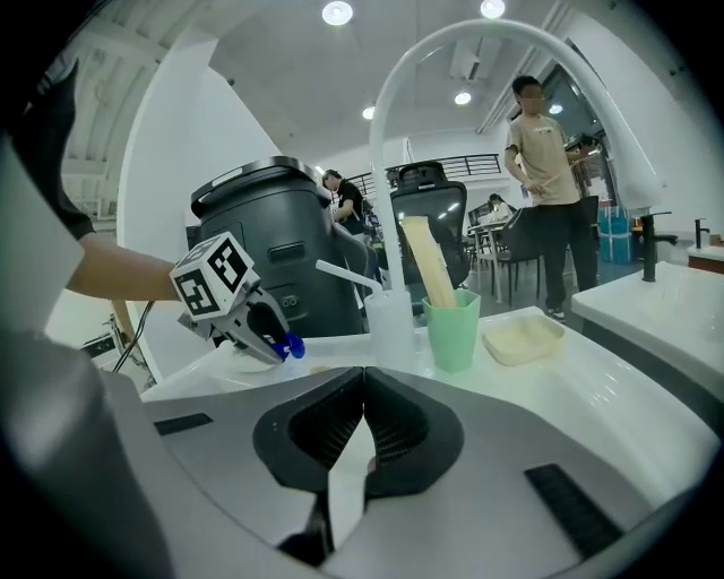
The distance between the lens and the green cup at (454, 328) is 18 centimetres.
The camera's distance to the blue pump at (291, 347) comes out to 25 centimetres.
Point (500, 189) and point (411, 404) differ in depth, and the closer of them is point (411, 404).
